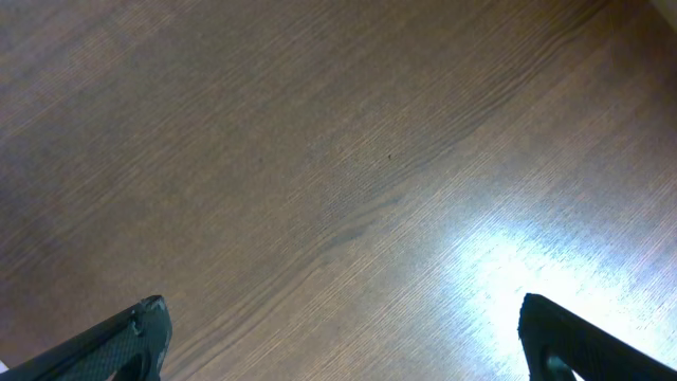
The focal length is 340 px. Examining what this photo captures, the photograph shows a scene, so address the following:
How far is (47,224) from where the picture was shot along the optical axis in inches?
12.05

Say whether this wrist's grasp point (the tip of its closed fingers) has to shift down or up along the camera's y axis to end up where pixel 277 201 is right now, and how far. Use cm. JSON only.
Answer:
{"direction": "up", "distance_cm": 2.3}

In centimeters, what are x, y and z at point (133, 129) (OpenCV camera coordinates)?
(-19.0, -5.6, 32.1)

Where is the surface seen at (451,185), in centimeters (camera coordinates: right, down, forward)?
(11.9, -0.4, 35.2)

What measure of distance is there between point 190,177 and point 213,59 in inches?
4.62

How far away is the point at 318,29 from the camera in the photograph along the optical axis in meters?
0.350

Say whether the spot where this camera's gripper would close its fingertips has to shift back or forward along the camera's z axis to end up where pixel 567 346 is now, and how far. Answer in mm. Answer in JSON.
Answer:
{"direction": "back", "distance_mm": 20}

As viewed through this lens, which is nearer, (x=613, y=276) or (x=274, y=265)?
(x=274, y=265)

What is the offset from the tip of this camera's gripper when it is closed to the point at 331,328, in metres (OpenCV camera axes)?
(-0.003, 0.098, 0.232)

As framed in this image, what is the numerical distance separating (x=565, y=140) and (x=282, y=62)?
313 millimetres

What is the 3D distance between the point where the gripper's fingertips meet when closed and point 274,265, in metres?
0.240

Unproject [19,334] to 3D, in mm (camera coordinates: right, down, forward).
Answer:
(-275, 127, 296)

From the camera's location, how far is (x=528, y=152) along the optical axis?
1.198 ft

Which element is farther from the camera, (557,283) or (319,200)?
(557,283)

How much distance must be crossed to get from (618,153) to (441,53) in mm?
227

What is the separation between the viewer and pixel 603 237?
36.7 cm

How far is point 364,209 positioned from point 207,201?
150 millimetres

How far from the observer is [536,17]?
38.0 centimetres

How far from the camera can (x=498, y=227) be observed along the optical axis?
0.354 meters

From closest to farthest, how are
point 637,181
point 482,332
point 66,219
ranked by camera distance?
point 66,219, point 482,332, point 637,181

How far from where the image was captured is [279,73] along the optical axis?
1.121 ft

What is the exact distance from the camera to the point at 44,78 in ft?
1.038

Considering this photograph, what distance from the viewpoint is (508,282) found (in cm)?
35.1

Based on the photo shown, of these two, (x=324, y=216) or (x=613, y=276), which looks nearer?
(x=324, y=216)

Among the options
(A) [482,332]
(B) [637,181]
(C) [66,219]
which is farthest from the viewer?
(B) [637,181]

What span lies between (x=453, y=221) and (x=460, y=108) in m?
0.119

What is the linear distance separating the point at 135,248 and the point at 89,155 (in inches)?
3.81
